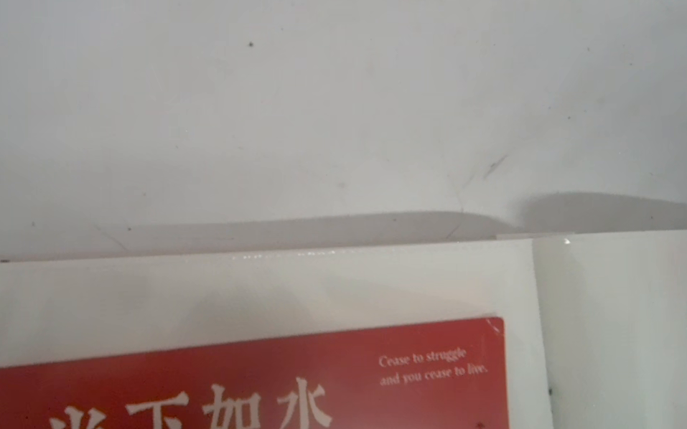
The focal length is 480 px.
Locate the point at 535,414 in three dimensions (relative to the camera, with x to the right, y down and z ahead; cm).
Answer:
(5.7, 5.8, 16.3)

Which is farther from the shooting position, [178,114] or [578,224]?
[578,224]

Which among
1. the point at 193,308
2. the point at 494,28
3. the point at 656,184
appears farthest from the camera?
the point at 656,184

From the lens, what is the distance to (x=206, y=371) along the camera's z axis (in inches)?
4.58

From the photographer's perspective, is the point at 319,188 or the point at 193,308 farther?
the point at 319,188

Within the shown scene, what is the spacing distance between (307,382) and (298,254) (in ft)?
0.105

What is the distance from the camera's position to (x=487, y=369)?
0.494 ft

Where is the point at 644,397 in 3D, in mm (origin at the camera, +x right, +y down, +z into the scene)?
(95, 56, 179)

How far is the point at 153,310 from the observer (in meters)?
0.117

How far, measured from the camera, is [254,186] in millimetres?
139

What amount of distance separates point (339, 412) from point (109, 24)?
119mm

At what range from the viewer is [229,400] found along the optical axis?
0.118 metres

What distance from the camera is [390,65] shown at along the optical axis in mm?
164

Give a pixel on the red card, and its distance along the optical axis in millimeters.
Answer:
[443, 405], 144 millimeters

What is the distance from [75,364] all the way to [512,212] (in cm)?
14.4

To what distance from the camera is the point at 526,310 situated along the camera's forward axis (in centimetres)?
16.5

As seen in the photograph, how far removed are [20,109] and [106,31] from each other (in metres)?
0.031

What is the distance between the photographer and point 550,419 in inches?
6.56
